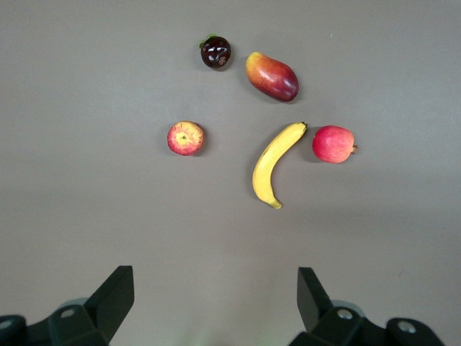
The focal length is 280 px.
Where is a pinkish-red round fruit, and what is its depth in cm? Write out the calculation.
Location: (333, 145)
Edges: (313, 139), (356, 150)
Span in pixels = sqrt((356 - 313)^2 + (150 - 139)^2) = 44 px
Physical span ≈ 8.8 cm
Depth = focal length * physical span / span in pixels = 280 * 8.8 / 44 = 56.0 cm
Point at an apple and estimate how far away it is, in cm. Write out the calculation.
Location: (184, 138)
Edges: (167, 138), (203, 138)
Span in pixels = 203 - 167 = 36 px
Physical span ≈ 7.2 cm
Depth = focal length * physical span / span in pixels = 280 * 7.2 / 36 = 56.0 cm
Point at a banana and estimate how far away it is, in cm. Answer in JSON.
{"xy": [290, 135], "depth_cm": 56.5}
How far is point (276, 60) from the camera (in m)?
0.549
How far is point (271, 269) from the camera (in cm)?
65.2
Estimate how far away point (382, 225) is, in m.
0.612
